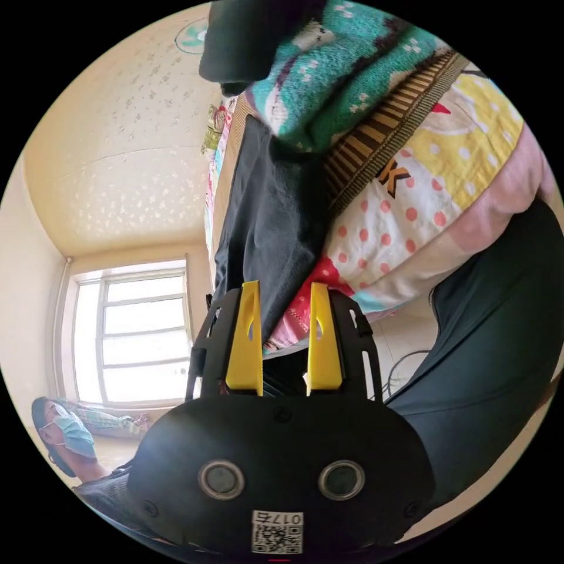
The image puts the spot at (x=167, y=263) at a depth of 1839 mm.
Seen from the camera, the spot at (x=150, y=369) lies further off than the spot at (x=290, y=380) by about 830 mm.
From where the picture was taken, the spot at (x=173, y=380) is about 1443 mm away.
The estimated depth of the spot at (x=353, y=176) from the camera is 105 mm.
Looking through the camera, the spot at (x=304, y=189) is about 109 mm away.
